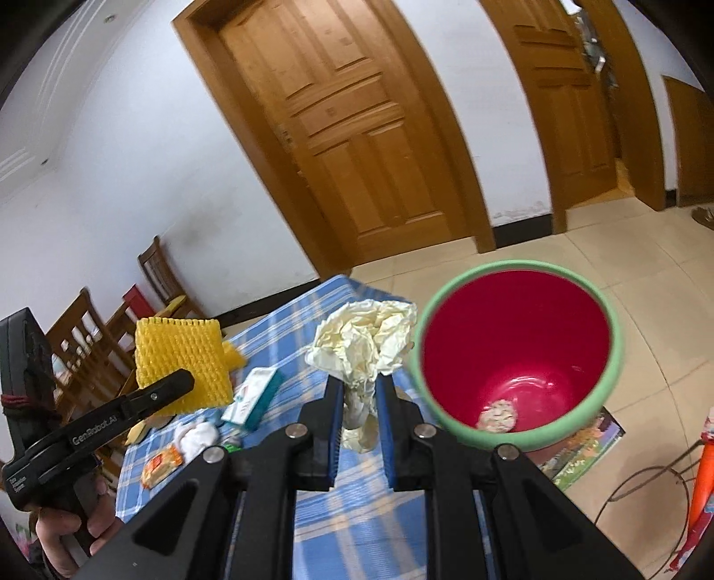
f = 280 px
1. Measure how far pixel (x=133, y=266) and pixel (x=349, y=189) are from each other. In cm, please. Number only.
189.5
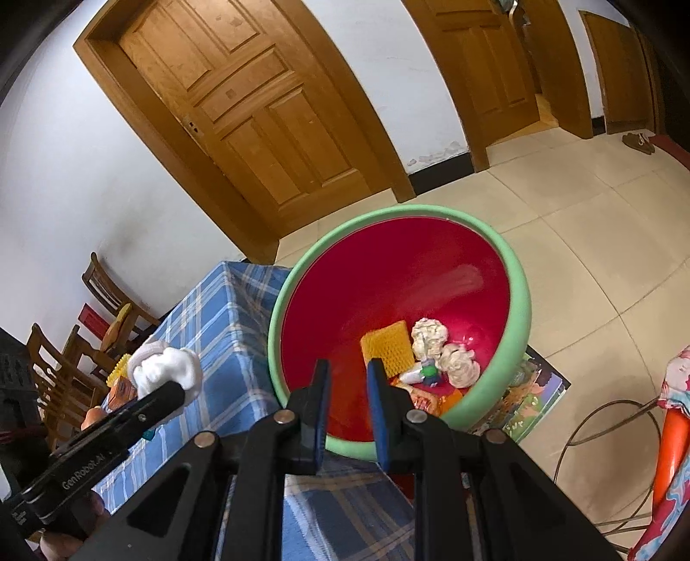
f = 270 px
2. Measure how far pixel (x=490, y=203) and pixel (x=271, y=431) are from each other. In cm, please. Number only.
118.8
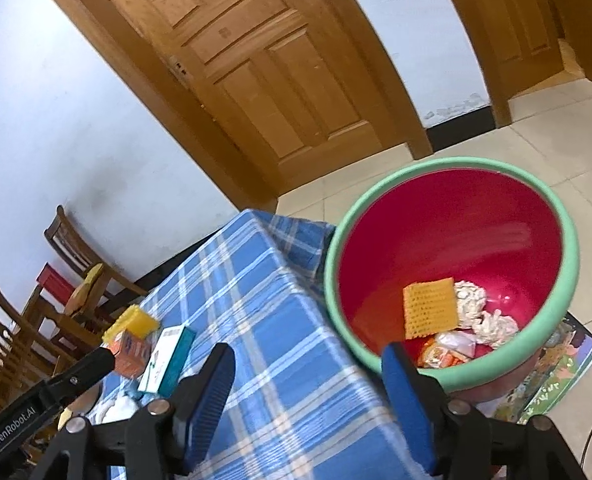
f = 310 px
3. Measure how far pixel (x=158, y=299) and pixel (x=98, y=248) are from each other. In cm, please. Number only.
173.9
